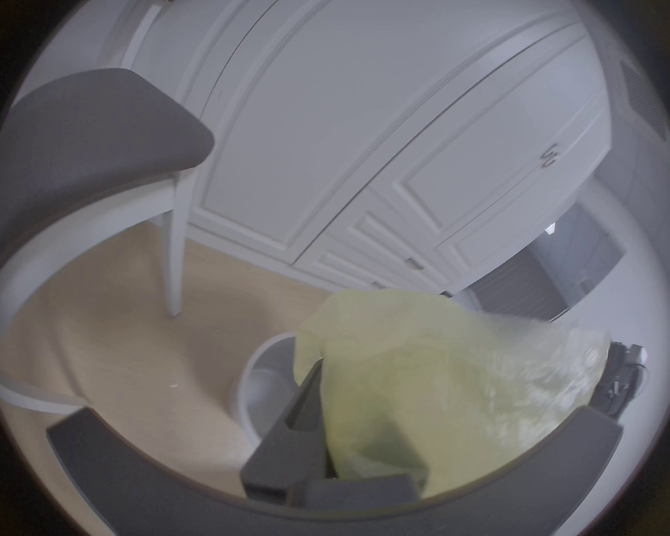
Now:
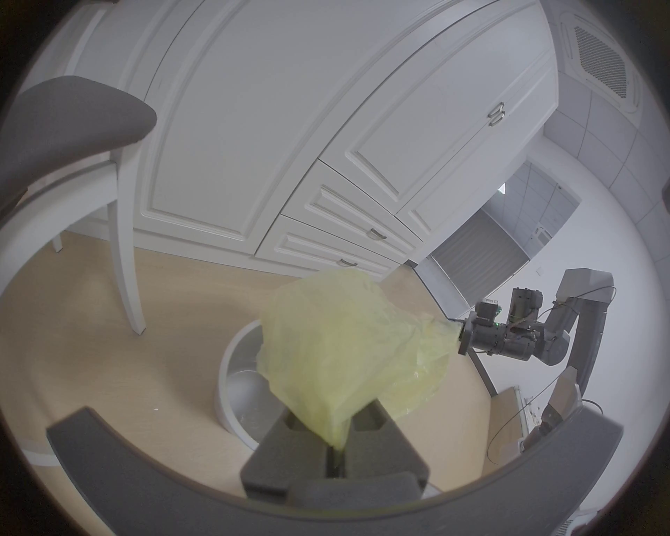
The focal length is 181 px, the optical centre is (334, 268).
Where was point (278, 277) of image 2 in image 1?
[312, 288]
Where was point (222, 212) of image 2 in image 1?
[269, 222]
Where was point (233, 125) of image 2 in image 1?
[290, 145]
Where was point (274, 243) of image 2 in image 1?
[313, 257]
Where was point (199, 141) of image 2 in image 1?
[257, 156]
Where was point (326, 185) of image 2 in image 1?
[371, 212]
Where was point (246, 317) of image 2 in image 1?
[274, 320]
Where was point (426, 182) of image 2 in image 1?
[472, 218]
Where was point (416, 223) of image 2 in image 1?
[456, 258]
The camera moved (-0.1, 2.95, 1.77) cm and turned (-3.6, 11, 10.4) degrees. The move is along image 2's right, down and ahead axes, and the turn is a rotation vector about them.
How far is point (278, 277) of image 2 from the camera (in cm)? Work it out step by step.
In image 1: (312, 288)
Lens distortion: small
With the camera's turn undone = (312, 288) rotated by (3.6, -11, -10.4) degrees = (279, 284)
Shift in y = 284 - 277 = 7 px, too small to triangulate
Depth by eye: about 70.4 cm
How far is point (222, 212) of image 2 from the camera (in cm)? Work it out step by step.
In image 1: (269, 222)
Lens distortion: too large to triangulate
Depth by eye: about 41.4 cm
